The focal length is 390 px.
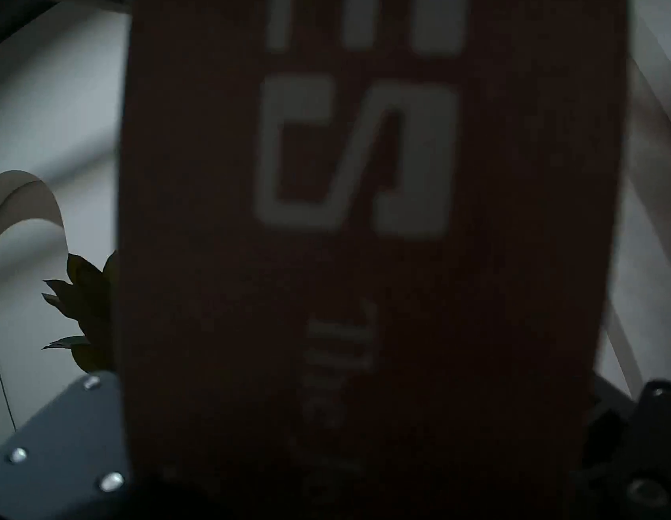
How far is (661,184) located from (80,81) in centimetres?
258.6

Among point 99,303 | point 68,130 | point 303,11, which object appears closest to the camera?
point 303,11

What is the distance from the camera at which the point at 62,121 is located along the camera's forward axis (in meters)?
1.600

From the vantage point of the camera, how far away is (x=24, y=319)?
1.762 meters

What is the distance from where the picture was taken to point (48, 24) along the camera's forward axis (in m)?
1.684

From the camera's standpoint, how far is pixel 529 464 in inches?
1.91

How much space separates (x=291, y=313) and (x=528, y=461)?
0.122 ft

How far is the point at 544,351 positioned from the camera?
0.149 ft

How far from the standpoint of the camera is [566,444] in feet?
0.155

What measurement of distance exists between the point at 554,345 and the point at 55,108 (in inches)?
84.71

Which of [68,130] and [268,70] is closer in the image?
[268,70]

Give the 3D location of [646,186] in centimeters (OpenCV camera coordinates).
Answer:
(129.5, -29.0, 137.9)

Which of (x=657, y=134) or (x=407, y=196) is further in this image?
(x=657, y=134)

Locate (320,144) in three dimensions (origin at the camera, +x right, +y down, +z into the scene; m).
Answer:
(-0.002, -0.014, 0.045)

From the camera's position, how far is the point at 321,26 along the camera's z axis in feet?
0.140

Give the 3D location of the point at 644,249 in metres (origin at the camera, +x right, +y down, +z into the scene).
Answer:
(1.245, -0.023, 1.366)

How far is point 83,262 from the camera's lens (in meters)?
1.128

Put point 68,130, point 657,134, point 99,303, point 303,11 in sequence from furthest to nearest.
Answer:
point 68,130 → point 657,134 → point 99,303 → point 303,11

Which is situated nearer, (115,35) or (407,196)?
(407,196)

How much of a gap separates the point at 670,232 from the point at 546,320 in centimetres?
188.1

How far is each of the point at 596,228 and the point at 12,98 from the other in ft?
7.968

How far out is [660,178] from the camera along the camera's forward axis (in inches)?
53.94
